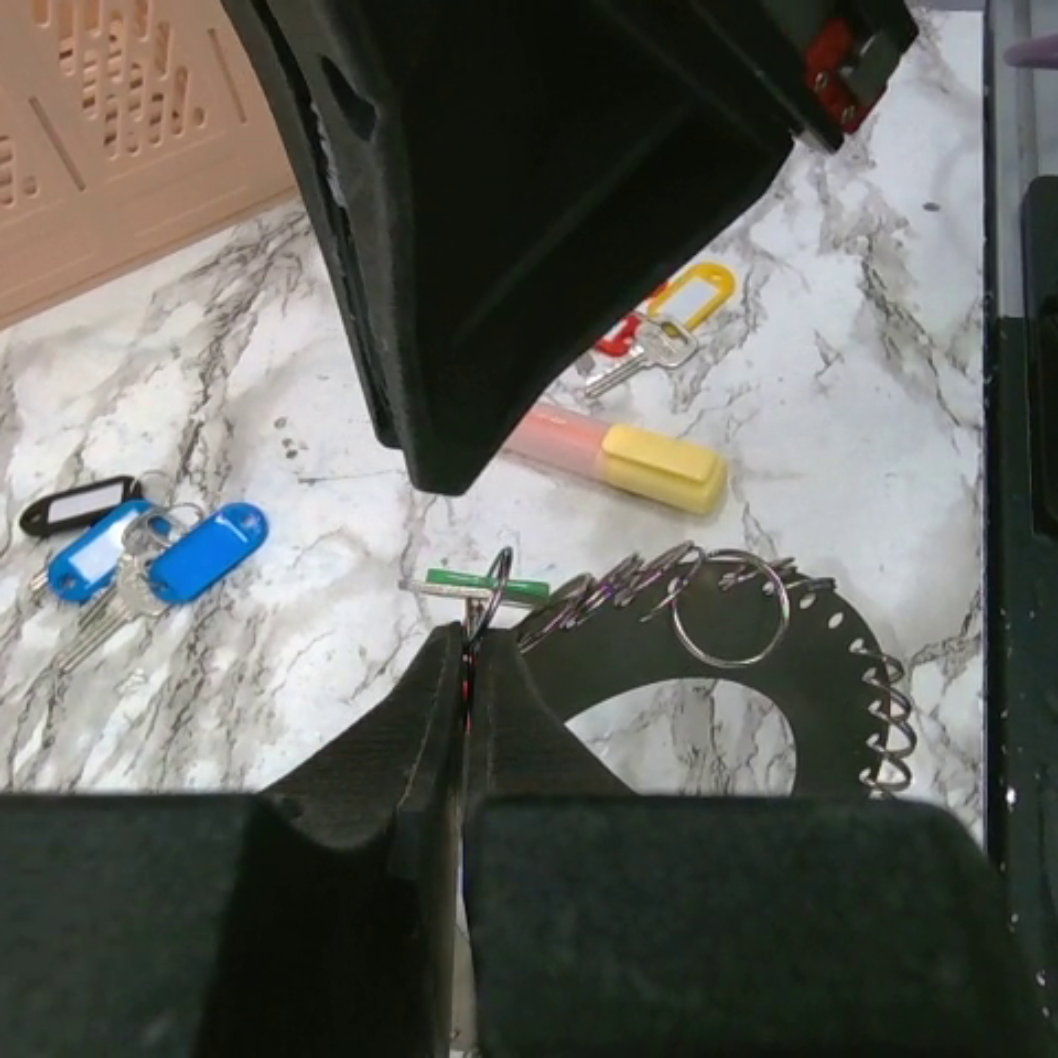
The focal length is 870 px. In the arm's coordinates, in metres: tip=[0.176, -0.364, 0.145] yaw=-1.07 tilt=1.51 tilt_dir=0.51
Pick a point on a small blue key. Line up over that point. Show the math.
Small blue key: at (230, 534)
Where the gripper would land: (533, 863)
Error right in the image ≈ -0.111 m
Error up in the image ≈ 0.119 m
Image right, in the arm's axes = (cos(yaw), sin(yaw)) = (cos(-1.07), sin(-1.07)) = (0.480, -0.877)
Image up, in the arm's axes = (-sin(yaw), cos(yaw)) = (0.877, 0.480)
Move = error right × image right + error up × image up = -0.111 × (0.480, -0.877) + 0.119 × (0.877, 0.480) = (0.051, 0.154) m
Target = tip + move = (0.176, -0.364) + (0.051, 0.154) = (0.227, -0.210) m
Length of the move = √(0.051² + 0.154²) = 0.162 m
Lined up to begin with (within 0.02 m)? 0.162 ≥ 0.02, so no
